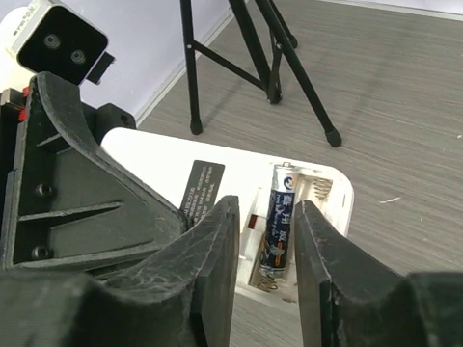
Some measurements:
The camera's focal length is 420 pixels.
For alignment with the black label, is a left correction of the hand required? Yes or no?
yes
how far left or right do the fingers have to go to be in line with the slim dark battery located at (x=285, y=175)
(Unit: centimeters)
0.7 right
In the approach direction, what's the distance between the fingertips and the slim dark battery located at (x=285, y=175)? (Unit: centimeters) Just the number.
1.3
